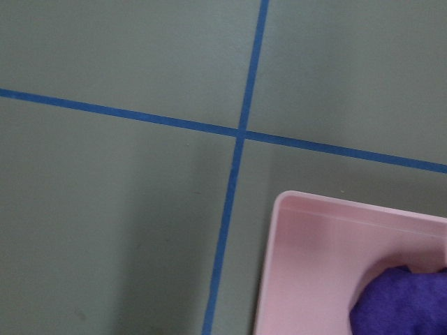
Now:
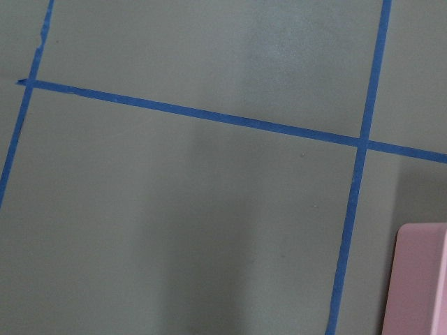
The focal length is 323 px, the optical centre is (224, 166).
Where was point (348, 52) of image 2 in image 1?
[229, 52]
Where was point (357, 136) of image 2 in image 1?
[237, 127]
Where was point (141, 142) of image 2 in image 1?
[36, 136]
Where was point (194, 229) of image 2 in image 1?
[84, 218]
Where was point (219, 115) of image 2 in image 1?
[111, 110]
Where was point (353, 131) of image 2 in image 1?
[233, 123]
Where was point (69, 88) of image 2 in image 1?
out of view
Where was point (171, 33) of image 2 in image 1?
[68, 36]
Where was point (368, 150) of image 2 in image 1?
[245, 139]
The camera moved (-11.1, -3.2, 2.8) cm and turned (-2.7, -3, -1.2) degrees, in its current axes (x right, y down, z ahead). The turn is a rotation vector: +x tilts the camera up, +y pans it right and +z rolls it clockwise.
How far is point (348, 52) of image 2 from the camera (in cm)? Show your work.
Match in image 1: (229, 52)
Lens distortion: small
Without the rotation = (229, 52) rotated by (2.7, 3, 1.2) degrees = (249, 35)
Disparity in x = 249 - 348 = -99 px
Pixels from centre = 249 - 224 = 25 px
Depth = (focal length * move right - pixels from centre * move ahead) / disparity = (323 * (-11.1) - 25 * 2.8) / (-99) = (-3585.3 - 70) / (-99) = -3655.3 / (-99) = 36.9 cm
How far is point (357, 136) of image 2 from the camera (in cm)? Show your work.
Match in image 1: (237, 127)
Lens distortion: small
Without the rotation = (237, 127) rotated by (2.7, 3, 1.2) degrees = (255, 112)
Disparity in x = 255 - 357 = -102 px
Pixels from centre = 255 - 224 = 31 px
Depth = (focal length * move right - pixels from centre * move ahead) / disparity = (323 * (-11.1) - 31 * 2.8) / (-102) = (-3585.3 - 86.8) / (-102) = -3672.1 / (-102) = 36.0 cm
